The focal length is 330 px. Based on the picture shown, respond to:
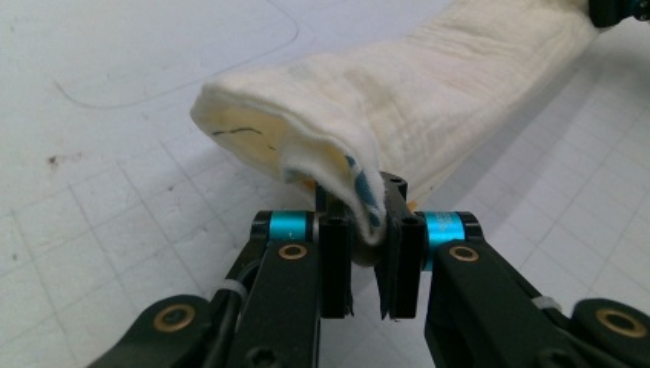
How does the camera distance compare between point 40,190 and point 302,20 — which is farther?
point 302,20

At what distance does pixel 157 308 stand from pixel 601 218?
192 mm

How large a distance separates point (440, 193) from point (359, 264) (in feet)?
0.253

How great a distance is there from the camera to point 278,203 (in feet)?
0.460

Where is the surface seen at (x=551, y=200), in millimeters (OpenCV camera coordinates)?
(111, 8, 162)

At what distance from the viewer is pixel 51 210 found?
0.129 metres

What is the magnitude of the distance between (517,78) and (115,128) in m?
0.207

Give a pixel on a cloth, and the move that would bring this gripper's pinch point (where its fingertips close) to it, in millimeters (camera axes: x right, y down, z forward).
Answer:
(430, 100), offset (36, -44, 30)

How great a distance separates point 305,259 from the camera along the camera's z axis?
69 mm

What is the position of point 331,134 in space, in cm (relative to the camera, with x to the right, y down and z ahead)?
(0.2, -1.4, 9.5)

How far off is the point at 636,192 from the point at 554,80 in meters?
0.092

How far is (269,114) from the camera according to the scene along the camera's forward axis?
0.101 metres

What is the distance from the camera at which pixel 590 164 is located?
18.0cm

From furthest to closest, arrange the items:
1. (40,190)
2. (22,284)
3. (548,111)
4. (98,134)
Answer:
(548,111)
(98,134)
(40,190)
(22,284)

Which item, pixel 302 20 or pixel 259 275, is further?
pixel 302 20

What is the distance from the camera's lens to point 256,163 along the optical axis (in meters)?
0.124

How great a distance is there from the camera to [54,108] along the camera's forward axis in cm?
16.0

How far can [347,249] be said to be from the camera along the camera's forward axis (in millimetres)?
81
